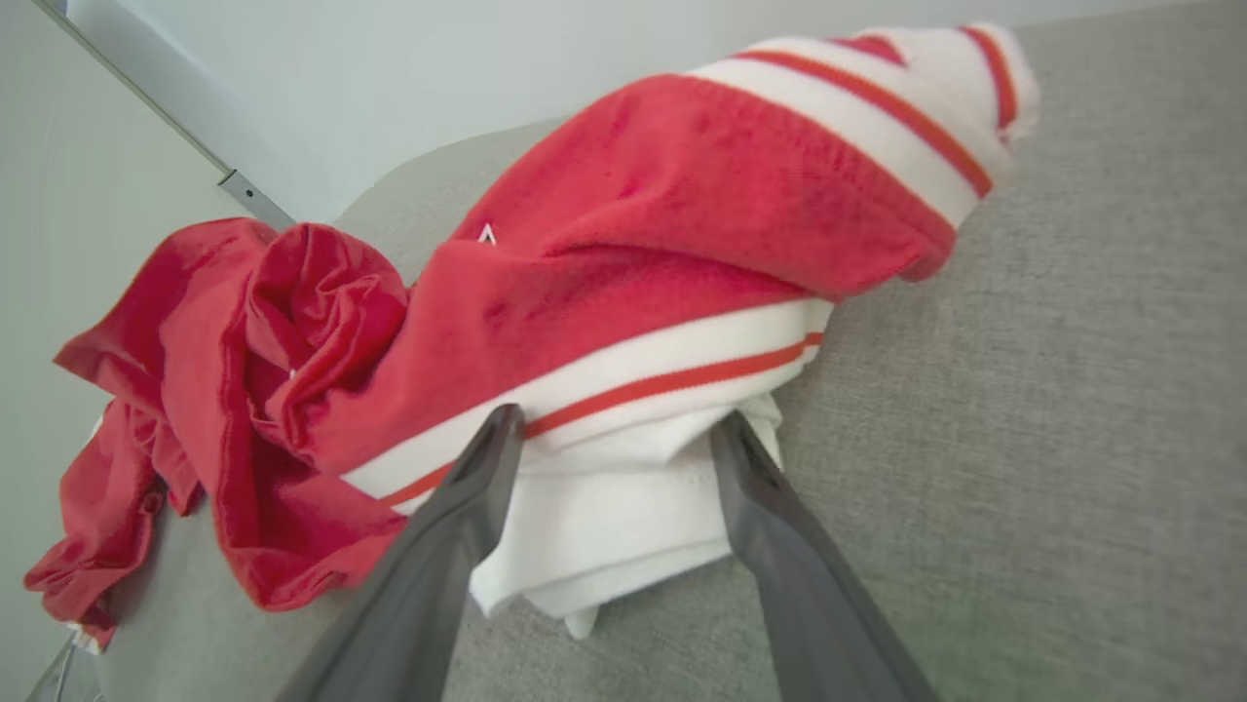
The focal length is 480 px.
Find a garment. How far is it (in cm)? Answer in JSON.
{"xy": [768, 181], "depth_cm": 8.2}
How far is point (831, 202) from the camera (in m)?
0.08
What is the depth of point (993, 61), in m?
0.08
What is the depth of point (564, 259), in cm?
9.6
